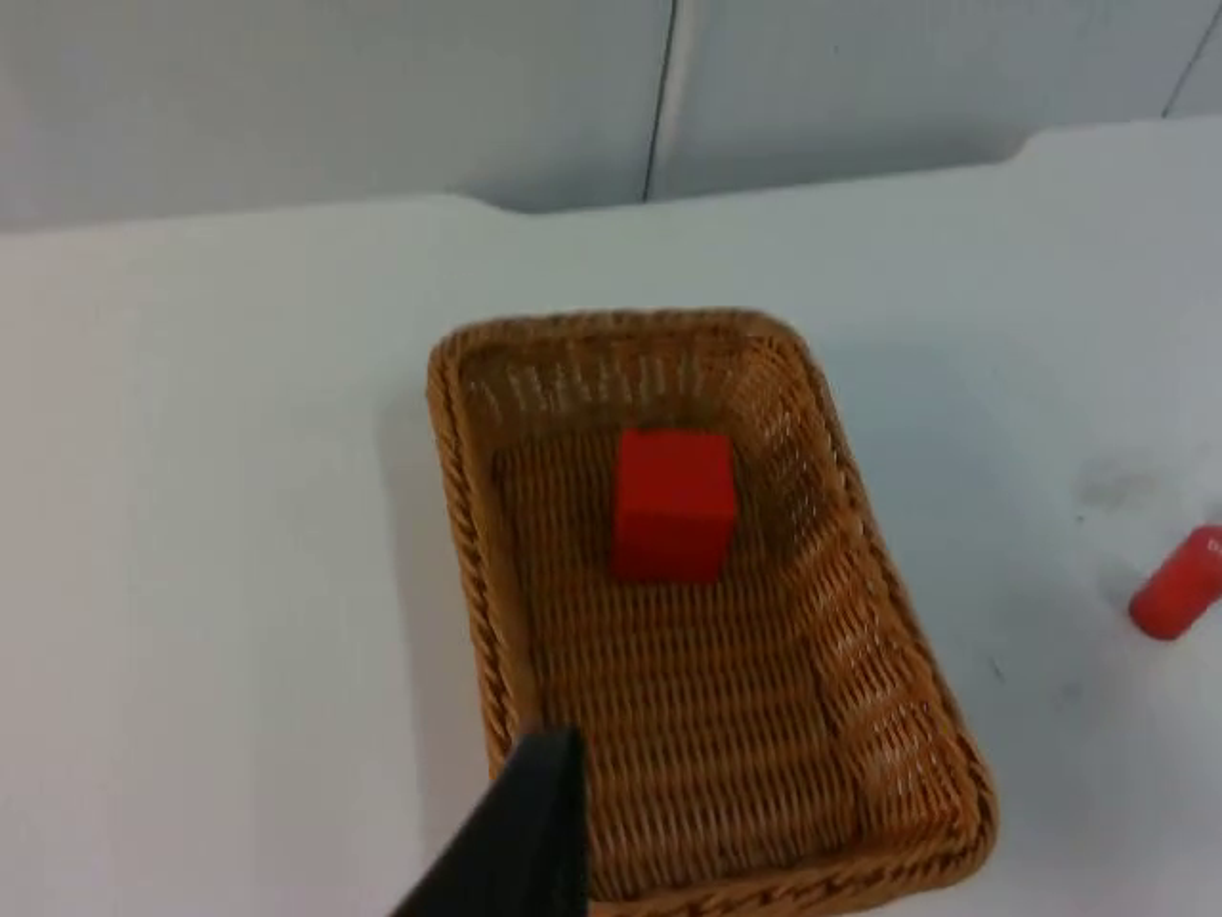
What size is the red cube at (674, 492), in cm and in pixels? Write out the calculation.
True size ~ 6.9 cm
Edge pixels: (672, 579), (677, 430)
Size in pixels = sqrt((677 - 672)**2 + (579 - 430)**2) = 149 px
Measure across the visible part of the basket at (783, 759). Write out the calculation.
True size ~ 18.5 cm
Edge pixels: (476, 649), (896, 577)
Size in pixels = sqrt((896 - 476)**2 + (649 - 577)**2) = 426 px
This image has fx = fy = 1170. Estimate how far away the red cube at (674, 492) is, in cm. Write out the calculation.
Distance = focal length * true size / size in pixels = 1170 * 6.9 / 149 = 54.2 cm
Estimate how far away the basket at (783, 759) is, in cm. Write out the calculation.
Distance = focal length * true size / size in pixels = 1170 * 18.5 / 426 = 50.8 cm
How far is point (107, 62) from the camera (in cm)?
58.9
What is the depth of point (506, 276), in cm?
68.6
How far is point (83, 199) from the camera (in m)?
0.654
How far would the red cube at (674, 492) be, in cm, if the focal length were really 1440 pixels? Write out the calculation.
Distance = focal length * true size / size in pixels = 1440 * 6.9 / 149 = 66.7 cm
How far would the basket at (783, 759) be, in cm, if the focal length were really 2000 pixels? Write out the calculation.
Distance = focal length * true size / size in pixels = 2000 * 18.5 / 426 = 86.9 cm
